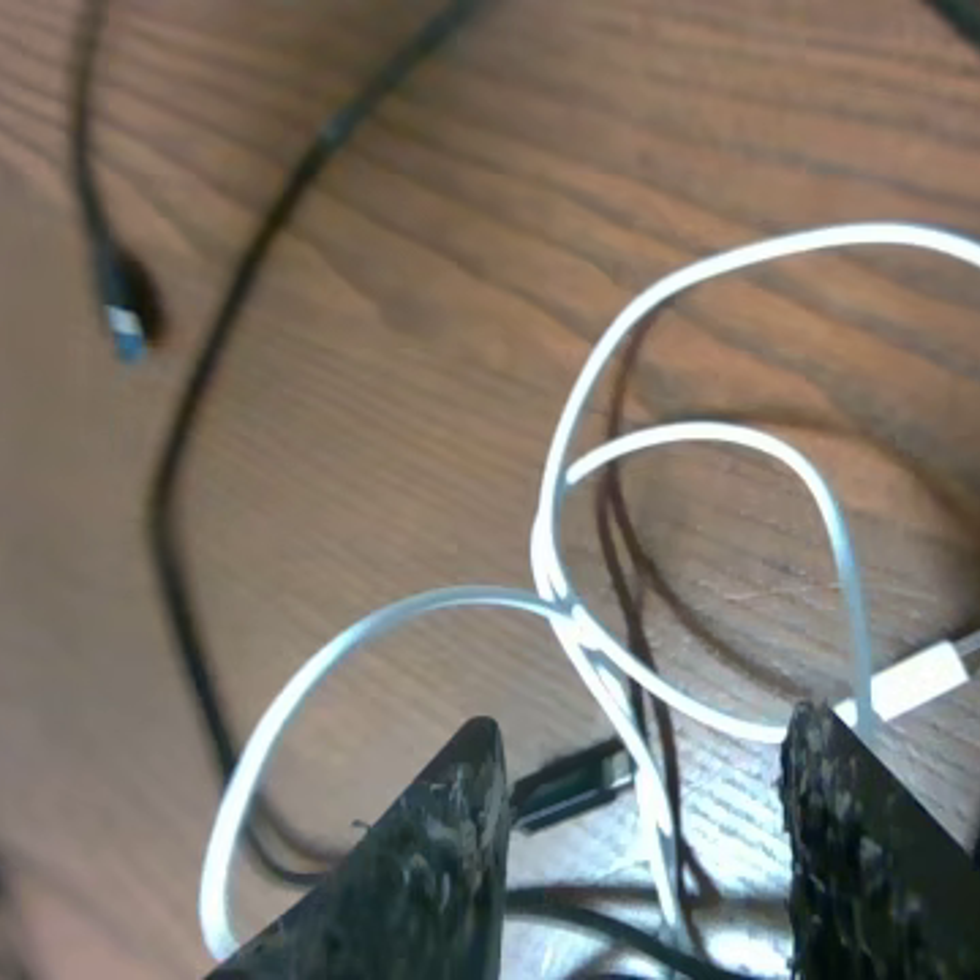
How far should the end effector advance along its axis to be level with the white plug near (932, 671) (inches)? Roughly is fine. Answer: about 2 in
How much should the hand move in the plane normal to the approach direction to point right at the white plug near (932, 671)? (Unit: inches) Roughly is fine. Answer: 2 in right; 1 in down
